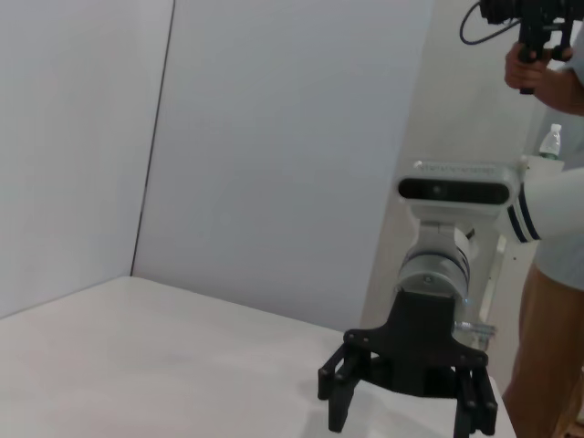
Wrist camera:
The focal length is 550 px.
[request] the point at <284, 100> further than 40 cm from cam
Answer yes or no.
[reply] yes
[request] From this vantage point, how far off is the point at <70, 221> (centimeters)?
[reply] 71.3 cm
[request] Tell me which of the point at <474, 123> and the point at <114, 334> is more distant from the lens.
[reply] the point at <474, 123>
